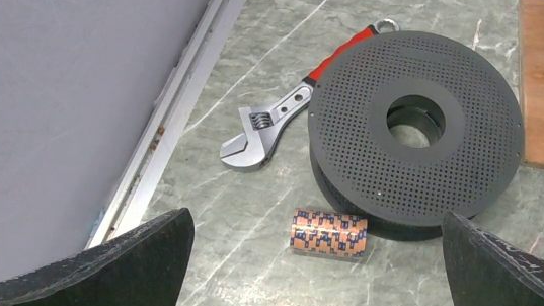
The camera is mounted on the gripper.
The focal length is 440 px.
Aligning the TCP with the wrench @ (x=249, y=149) requires a shift to the left.
From the lens, the wrench @ (x=249, y=149) is about 18in away.
